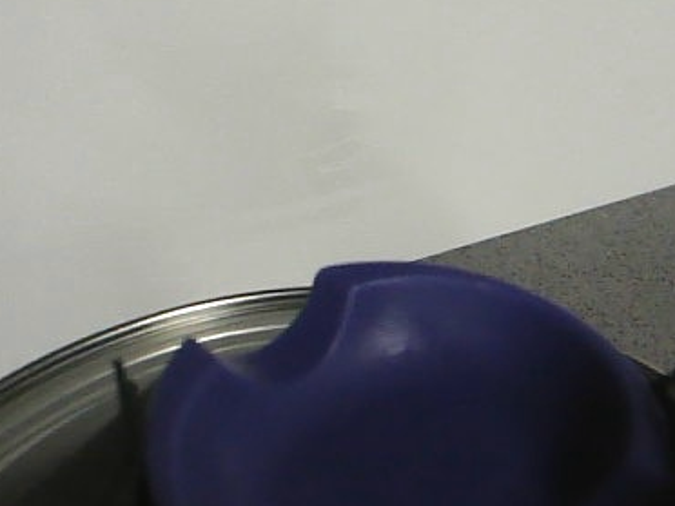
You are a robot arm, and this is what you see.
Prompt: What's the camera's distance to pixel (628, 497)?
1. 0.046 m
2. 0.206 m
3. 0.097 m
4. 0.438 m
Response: 3.

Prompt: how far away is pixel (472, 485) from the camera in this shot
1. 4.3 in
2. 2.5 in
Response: 1.

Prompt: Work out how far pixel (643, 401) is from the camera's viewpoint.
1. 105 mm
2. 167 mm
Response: 1.

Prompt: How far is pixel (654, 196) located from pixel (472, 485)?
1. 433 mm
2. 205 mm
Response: 1.

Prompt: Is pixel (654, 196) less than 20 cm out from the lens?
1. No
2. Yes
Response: 1.

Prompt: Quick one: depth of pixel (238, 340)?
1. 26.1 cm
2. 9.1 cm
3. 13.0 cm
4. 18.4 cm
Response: 4.

